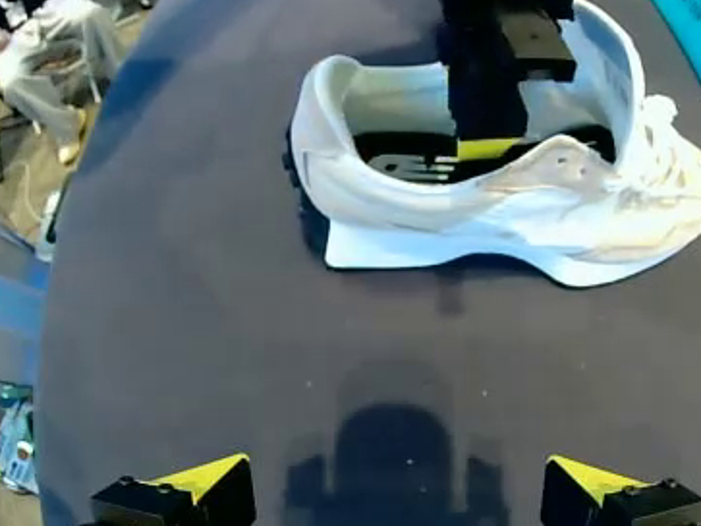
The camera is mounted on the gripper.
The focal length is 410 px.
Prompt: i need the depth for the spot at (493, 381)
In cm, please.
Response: 22.2

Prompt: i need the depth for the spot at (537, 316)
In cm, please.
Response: 23.2

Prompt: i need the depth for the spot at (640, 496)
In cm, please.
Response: 5.7

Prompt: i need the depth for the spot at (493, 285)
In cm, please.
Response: 24.2

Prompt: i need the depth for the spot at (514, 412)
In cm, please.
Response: 21.4

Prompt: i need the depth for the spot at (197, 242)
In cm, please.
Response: 27.9

